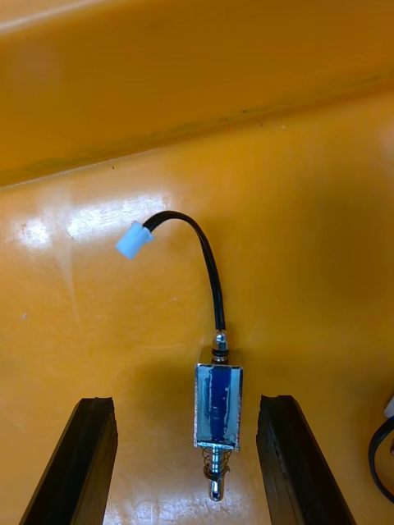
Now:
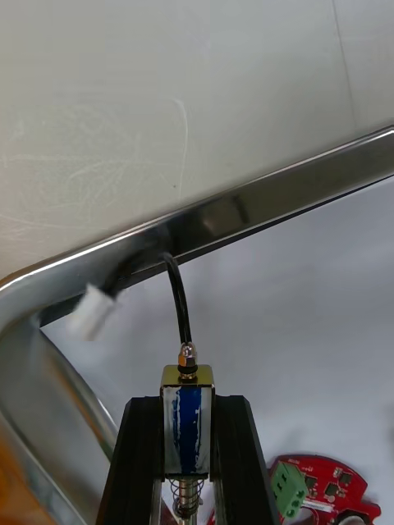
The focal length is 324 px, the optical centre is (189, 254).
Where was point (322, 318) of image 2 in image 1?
out of view
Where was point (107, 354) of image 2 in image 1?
out of view
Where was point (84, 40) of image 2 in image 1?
out of view
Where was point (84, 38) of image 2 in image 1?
out of view
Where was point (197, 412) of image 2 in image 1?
moved
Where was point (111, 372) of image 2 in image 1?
out of view
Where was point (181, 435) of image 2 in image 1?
moved
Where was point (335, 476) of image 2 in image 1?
out of view
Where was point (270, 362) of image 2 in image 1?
out of view
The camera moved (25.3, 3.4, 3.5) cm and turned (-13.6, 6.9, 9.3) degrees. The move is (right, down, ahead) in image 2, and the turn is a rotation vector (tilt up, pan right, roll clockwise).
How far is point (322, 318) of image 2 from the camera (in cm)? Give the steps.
Same point in image 1: out of view, so can't triangulate
Depth by eye ≈ 13.3 cm
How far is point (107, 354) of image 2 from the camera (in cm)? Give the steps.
Same point in image 1: out of view, so can't triangulate
Depth by eye ≈ 12.8 cm
